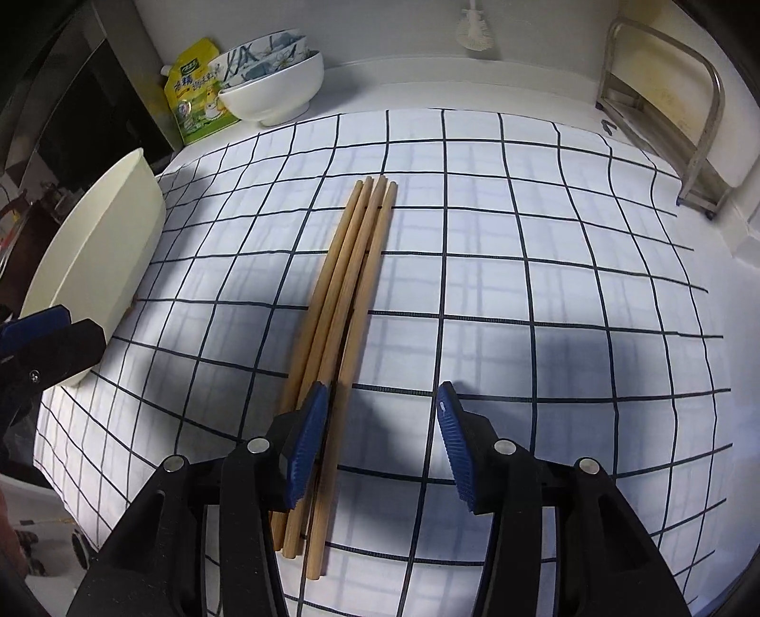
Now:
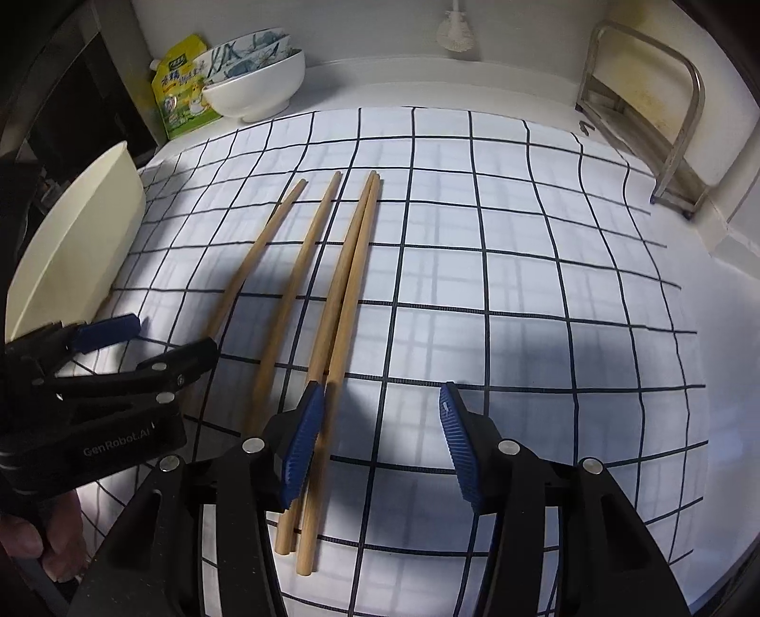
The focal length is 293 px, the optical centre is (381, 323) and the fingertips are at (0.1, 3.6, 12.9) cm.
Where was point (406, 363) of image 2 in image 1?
[451, 375]
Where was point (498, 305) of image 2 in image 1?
[543, 315]
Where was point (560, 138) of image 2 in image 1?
[589, 140]
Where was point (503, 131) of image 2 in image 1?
[534, 133]
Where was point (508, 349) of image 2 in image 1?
[552, 359]
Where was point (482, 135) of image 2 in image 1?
[514, 138]
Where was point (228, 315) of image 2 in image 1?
[264, 328]
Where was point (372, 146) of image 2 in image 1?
[403, 150]
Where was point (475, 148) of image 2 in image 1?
[507, 151]
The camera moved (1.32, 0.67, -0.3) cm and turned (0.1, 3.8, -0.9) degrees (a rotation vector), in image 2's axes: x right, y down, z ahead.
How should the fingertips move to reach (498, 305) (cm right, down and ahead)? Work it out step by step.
In image 1: (543, 315)
Lens distortion: too large to triangulate
Estimated depth ≈ 14.2 cm
Right of the camera ≈ 6.0 cm
Down from the camera ≈ -0.9 cm
Offset = (right, down, depth) − fingertips = (6.0, -0.9, 14.2) − (0.1, 3.6, 12.9) = (5.9, -4.5, 1.3) cm
Between the fingers? no
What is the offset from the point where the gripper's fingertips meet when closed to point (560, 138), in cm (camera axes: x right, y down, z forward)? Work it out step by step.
In image 1: (589, 140)
Lens distortion: too large to triangulate
Estimated depth ≈ 16.9 cm
Right of the camera ≈ 14.6 cm
Down from the camera ≈ -15.1 cm
Offset = (right, down, depth) − fingertips = (14.6, -15.1, 16.9) − (0.1, 3.6, 12.9) = (14.5, -18.7, 4.0) cm
Between the fingers? no
